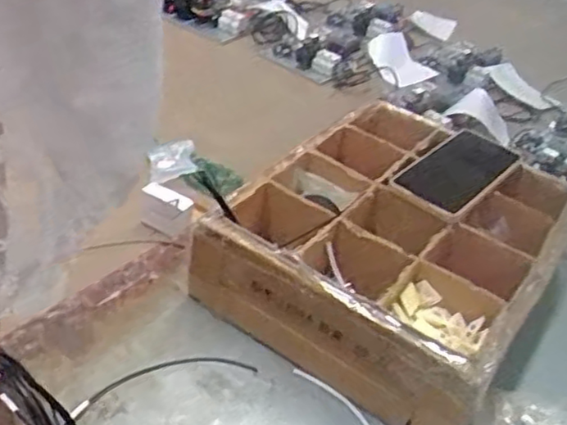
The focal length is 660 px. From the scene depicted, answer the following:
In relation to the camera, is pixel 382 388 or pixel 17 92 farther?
pixel 382 388

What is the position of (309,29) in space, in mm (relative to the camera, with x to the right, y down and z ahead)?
(97, -692, 2519)

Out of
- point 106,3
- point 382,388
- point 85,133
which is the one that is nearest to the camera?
point 106,3

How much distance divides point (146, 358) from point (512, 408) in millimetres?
335

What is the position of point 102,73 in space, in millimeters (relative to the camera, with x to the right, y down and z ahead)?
(-61, -47, 221)

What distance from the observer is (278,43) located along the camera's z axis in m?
2.553

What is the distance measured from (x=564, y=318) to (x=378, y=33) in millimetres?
1846

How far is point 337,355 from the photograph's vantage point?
1.854 ft

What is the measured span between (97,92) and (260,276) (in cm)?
36.7

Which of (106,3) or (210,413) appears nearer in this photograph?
(106,3)

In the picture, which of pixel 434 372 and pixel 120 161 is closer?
pixel 120 161

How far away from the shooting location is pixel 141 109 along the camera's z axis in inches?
9.23

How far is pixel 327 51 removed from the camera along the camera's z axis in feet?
8.119

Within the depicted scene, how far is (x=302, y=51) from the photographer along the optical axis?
2463 millimetres

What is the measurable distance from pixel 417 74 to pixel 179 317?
1.863m

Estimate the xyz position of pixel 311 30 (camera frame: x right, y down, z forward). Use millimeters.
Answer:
(106, -685, 2503)

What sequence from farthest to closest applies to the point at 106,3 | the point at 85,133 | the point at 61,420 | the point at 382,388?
the point at 382,388 → the point at 61,420 → the point at 85,133 → the point at 106,3

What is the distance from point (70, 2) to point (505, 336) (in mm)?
446

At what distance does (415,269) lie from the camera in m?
0.585

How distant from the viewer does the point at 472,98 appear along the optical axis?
2229 millimetres

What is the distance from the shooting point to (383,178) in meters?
0.669

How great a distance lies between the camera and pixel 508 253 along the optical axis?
0.628 metres

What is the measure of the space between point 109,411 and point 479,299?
327 mm
